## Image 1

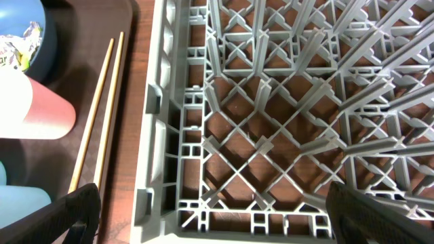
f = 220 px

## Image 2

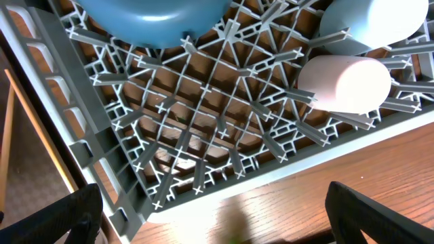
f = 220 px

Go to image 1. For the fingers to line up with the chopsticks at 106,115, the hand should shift 0.150 metres to the left.
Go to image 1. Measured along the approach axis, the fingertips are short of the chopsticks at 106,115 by 0.204 metres.
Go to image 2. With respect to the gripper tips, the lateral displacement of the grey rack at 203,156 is 0.019 metres to the left.
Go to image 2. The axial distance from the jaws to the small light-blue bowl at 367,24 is 0.167 metres.
